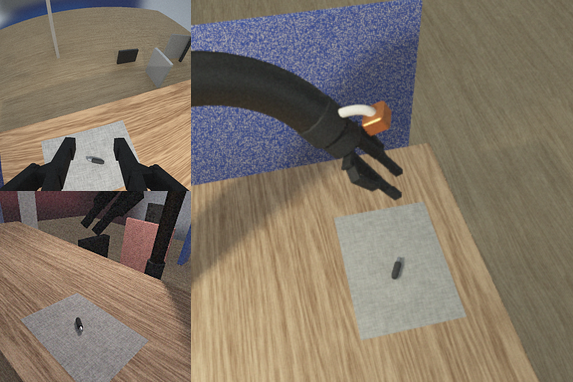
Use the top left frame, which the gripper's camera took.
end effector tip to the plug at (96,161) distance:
26 cm
